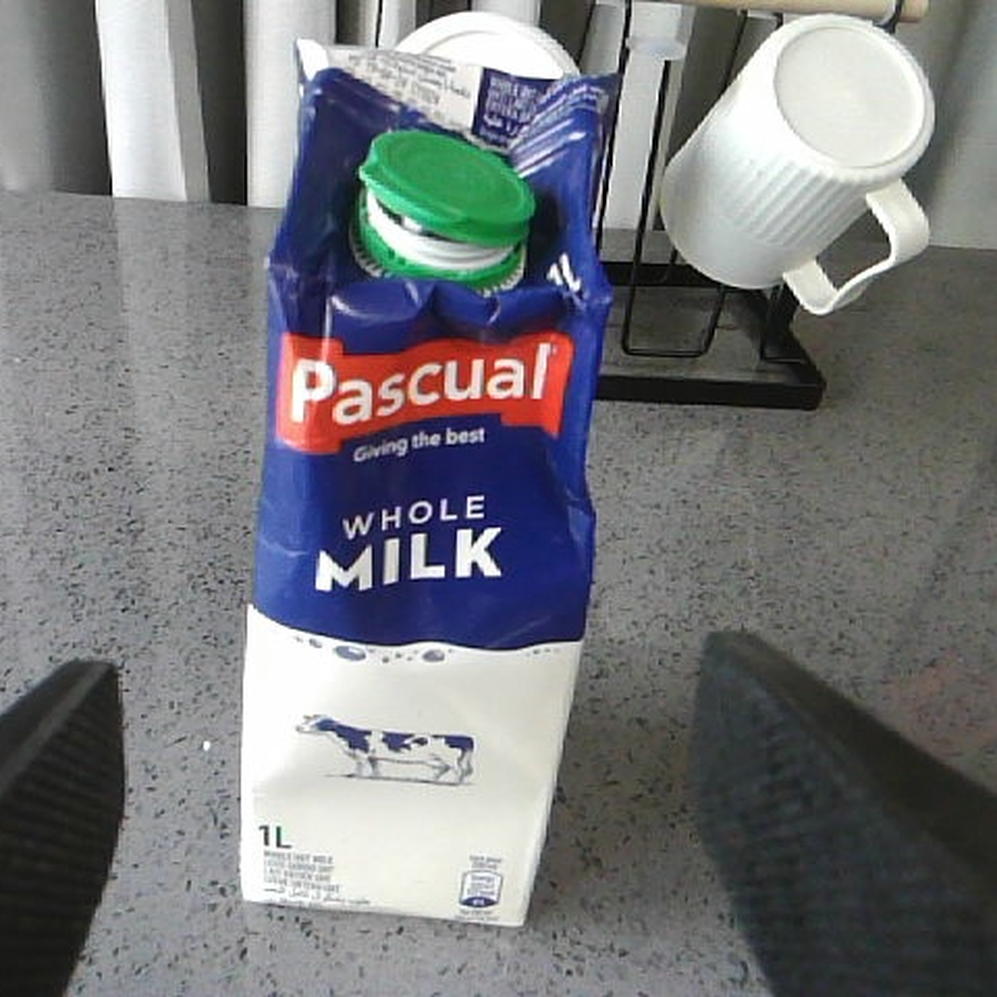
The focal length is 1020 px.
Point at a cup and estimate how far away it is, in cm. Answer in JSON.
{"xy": [811, 140], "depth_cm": 39.3}
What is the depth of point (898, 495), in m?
0.441
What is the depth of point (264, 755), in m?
0.225
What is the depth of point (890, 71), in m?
0.403
